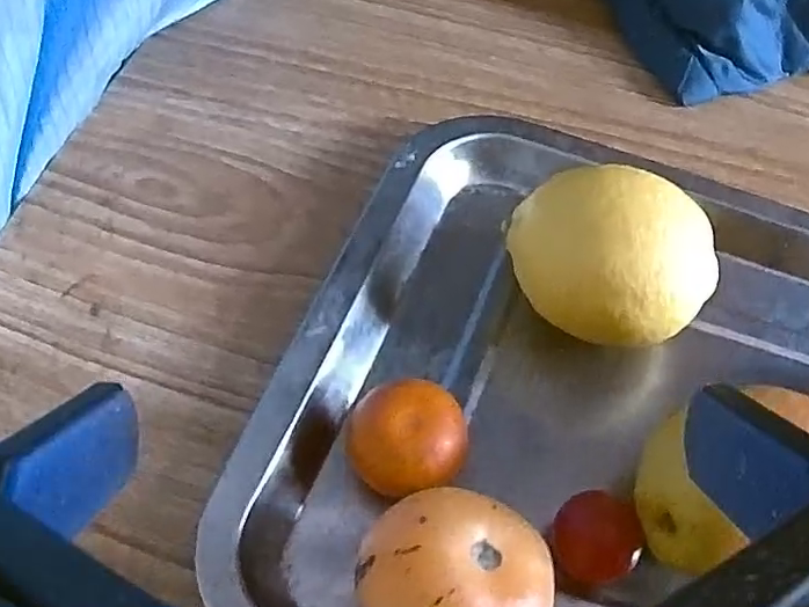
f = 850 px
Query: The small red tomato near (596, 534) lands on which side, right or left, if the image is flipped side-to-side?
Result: left
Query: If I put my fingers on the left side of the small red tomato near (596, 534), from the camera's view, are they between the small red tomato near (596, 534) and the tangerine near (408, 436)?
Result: yes
